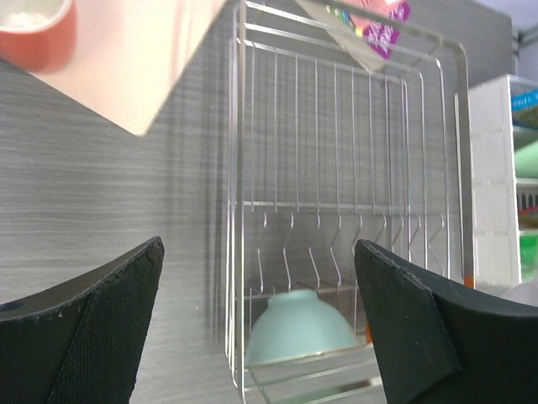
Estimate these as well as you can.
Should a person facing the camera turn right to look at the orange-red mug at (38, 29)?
Yes.
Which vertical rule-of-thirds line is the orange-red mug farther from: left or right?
Right.
